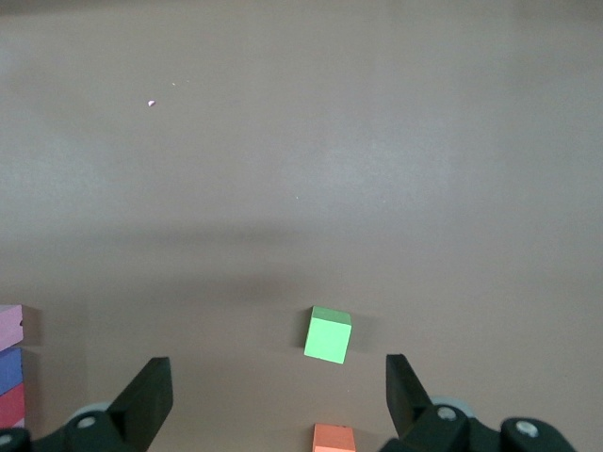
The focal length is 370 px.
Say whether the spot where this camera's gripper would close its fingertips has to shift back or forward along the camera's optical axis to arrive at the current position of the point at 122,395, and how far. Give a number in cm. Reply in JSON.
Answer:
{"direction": "back", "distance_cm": 4.5}

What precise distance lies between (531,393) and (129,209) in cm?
72.1

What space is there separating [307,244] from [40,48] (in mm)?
515

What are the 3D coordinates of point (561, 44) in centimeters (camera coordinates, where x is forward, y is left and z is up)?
(54.7, -38.9, 27.7)

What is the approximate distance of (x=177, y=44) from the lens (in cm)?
55.6

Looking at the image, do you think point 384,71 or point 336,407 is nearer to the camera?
point 384,71

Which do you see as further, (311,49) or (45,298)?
(45,298)

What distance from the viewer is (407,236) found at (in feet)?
1.893

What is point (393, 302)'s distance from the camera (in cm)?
58.6

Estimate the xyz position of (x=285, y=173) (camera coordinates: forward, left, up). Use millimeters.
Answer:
(571, 29, 84)

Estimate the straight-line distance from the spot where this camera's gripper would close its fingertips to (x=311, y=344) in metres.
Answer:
0.393

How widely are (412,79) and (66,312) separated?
66.8 cm

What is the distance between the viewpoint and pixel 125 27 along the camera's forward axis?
55.5 cm

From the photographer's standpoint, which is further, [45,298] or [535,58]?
[45,298]

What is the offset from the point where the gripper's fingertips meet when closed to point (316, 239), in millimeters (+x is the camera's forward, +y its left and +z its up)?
(416, -30, 40)

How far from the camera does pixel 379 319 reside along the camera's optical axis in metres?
0.589

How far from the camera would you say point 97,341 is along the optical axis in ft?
1.965

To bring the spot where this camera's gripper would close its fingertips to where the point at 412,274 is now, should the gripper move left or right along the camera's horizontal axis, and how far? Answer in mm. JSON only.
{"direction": "right", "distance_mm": 184}

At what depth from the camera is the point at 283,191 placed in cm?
57.4

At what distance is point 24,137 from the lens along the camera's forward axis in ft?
1.877

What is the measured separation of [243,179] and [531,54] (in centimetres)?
48.0

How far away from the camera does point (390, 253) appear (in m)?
0.580

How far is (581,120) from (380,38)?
1.100 feet

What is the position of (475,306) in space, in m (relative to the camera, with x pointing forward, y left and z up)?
(0.585, -0.277, -0.128)

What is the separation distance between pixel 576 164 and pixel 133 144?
0.693m
